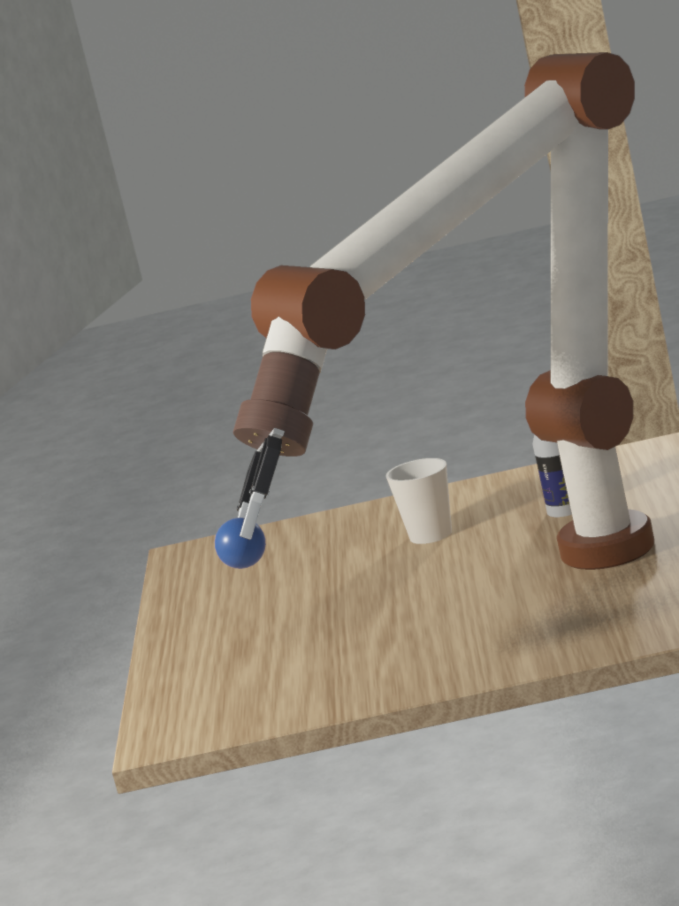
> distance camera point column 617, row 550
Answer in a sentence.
I'd say 2.91 meters.
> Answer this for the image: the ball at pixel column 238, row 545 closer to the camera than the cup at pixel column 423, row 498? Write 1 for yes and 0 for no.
1
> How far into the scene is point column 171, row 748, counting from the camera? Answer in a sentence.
I'd estimate 2.70 meters.
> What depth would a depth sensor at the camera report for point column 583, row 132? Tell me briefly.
2.84 meters.
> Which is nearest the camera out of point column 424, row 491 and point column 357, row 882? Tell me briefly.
Point column 424, row 491, by the look of it.
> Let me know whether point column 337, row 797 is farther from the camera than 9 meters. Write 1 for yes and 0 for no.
0
